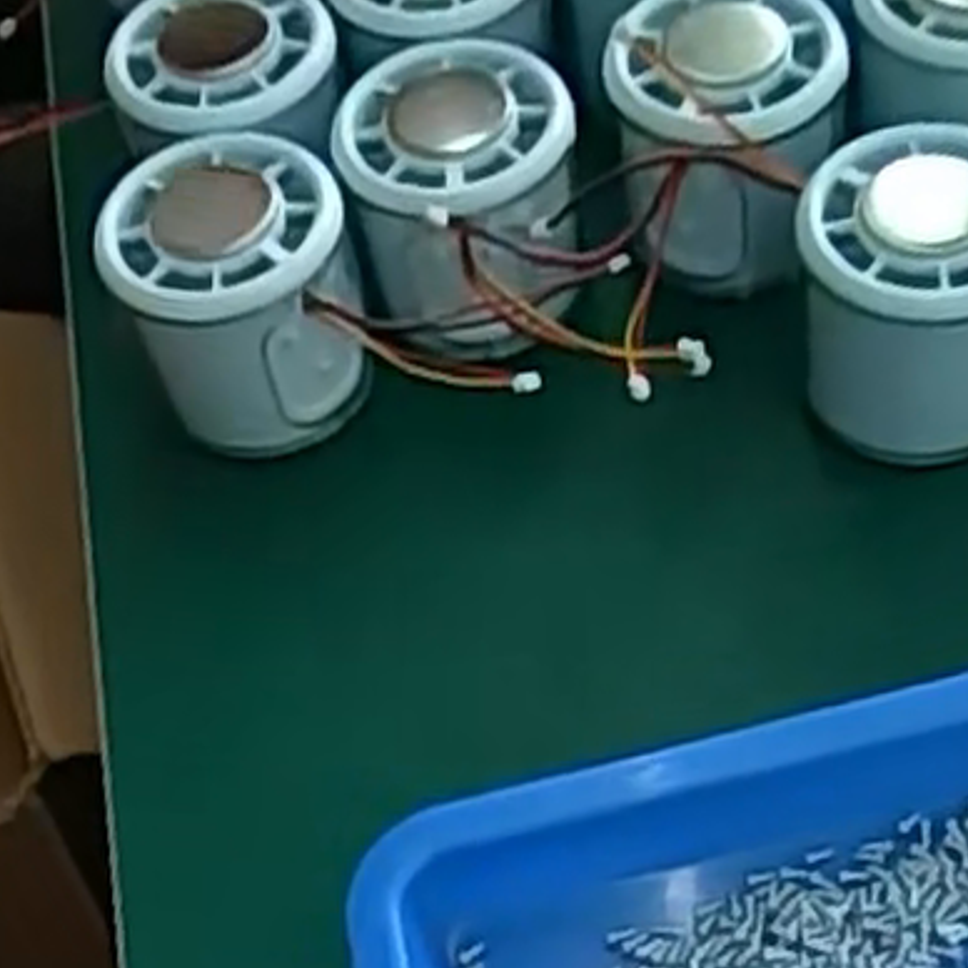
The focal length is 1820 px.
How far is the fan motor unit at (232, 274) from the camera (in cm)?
44.2
